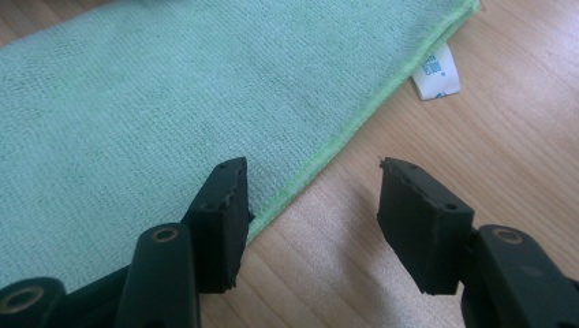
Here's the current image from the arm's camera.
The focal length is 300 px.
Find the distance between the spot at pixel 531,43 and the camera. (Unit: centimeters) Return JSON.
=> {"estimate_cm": 15.3}
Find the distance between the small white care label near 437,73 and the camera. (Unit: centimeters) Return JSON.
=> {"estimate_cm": 14.0}
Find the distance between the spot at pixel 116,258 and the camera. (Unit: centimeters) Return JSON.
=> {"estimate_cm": 8.8}
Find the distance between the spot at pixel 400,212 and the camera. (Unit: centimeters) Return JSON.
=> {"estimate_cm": 8.1}
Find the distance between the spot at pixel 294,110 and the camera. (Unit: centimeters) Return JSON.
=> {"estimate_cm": 12.7}
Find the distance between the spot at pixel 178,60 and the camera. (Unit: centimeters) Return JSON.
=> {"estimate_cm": 13.3}
